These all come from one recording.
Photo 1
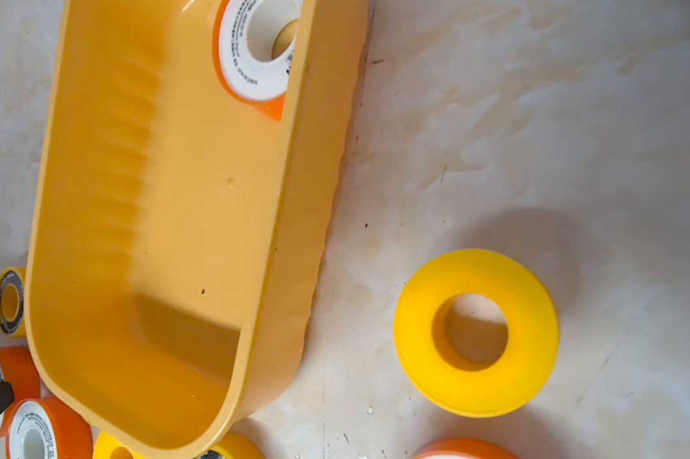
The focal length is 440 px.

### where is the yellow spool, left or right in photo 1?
right

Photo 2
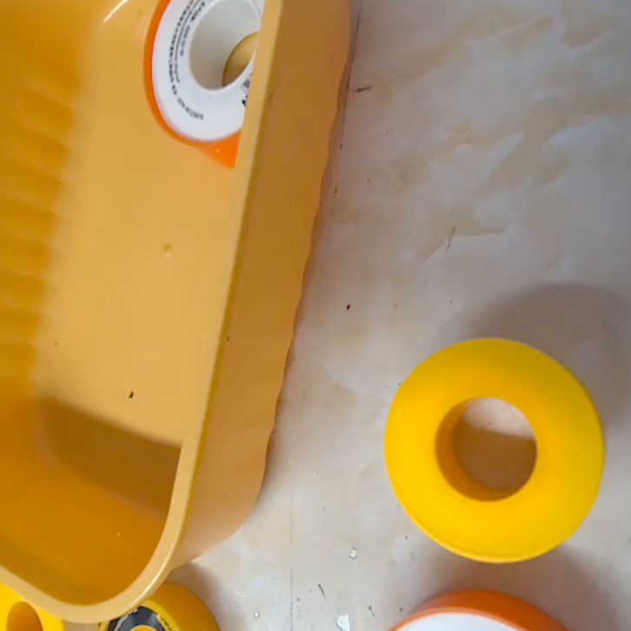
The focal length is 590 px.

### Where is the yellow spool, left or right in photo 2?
right

